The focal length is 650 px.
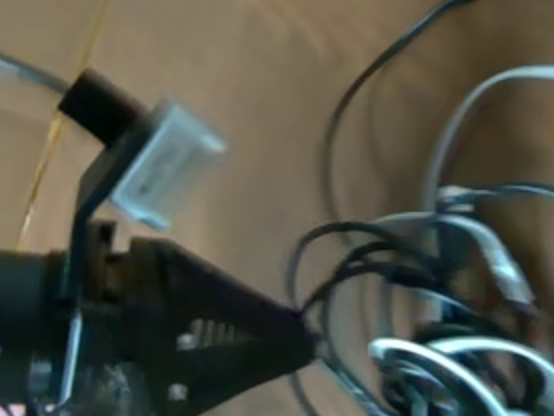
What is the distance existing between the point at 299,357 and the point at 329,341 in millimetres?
95

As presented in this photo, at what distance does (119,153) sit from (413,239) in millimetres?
160

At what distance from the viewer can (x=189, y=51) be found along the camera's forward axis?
1.963 feet

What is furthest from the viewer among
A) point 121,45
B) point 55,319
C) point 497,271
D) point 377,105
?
point 121,45

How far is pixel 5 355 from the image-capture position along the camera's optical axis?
0.227 metres

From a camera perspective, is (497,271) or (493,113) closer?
(497,271)

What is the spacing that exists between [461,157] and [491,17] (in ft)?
0.237

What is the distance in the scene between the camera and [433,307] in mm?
306

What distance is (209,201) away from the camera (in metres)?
0.511

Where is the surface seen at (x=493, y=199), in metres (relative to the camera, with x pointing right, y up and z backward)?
(0.100, 0.004, -0.289)

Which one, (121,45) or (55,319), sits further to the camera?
(121,45)

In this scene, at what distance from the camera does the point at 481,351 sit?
0.263 meters

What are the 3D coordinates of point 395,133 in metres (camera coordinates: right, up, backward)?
(0.066, 0.041, -0.352)

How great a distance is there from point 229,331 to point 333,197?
156mm

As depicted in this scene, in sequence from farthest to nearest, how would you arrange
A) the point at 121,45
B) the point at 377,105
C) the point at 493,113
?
the point at 121,45 > the point at 377,105 > the point at 493,113

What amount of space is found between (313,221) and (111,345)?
0.639 ft

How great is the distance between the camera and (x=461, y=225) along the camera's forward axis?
0.297 metres

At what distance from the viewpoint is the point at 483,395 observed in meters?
0.249

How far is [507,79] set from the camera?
0.967 feet

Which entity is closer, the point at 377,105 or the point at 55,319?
the point at 55,319

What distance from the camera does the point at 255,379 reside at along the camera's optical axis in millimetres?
266

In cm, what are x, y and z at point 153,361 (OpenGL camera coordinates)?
(-4.1, -5.2, -23.3)
